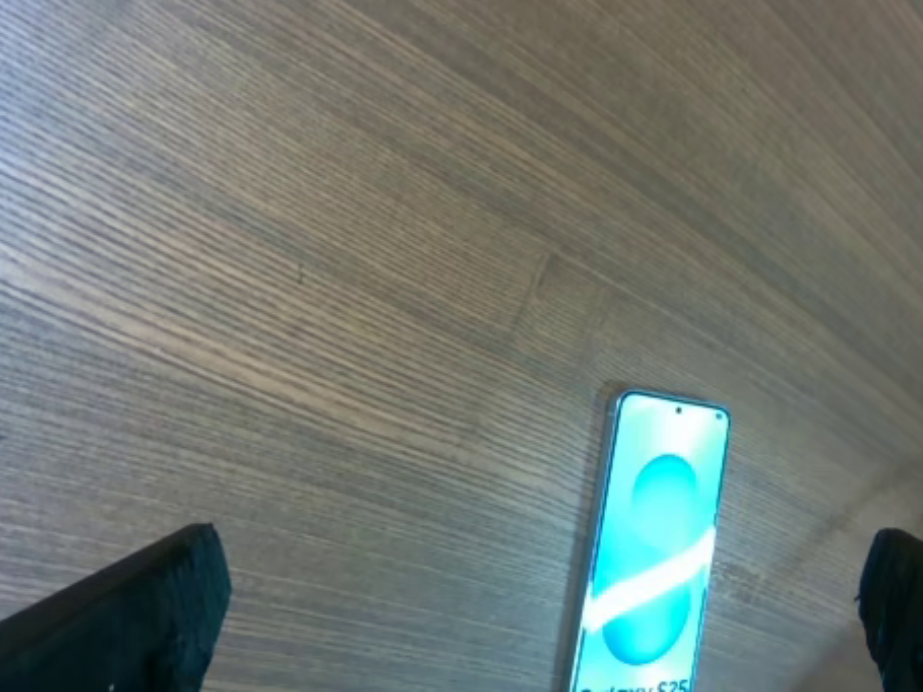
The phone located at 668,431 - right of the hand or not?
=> yes
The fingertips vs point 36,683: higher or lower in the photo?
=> higher
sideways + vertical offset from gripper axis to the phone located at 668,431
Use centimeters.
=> right: 5.2 cm, then down: 10.2 cm
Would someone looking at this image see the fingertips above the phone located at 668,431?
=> no
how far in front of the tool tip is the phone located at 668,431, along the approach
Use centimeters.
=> about 17.9 cm
